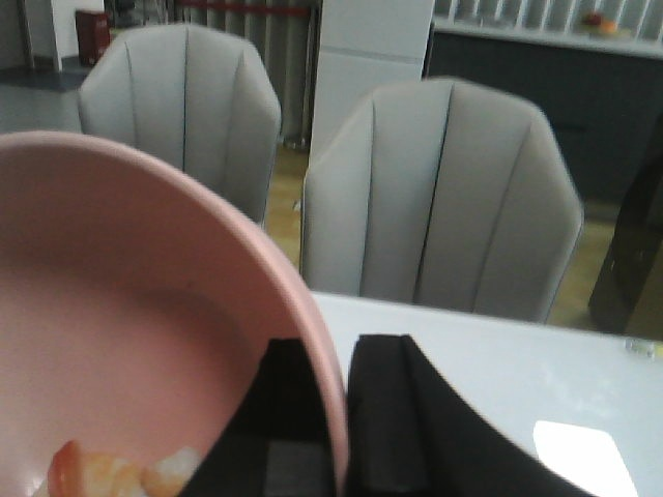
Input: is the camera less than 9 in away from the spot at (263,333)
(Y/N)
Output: Y
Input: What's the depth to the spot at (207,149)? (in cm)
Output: 142.3 cm
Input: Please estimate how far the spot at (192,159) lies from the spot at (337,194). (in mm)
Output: 656 mm
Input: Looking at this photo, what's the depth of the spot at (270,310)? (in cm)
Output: 13.8 cm
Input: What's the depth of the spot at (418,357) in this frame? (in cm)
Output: 10.0 cm
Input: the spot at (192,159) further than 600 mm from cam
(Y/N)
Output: Y
